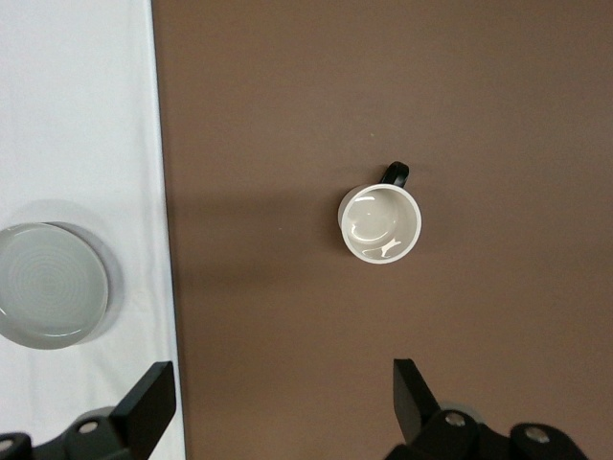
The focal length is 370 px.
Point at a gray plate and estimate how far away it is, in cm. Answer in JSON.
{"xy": [51, 284], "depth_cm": 52.4}
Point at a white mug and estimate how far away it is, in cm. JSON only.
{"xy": [380, 223], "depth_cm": 52.0}
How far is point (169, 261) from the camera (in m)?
0.524
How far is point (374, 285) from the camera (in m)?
0.539
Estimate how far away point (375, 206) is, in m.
0.514
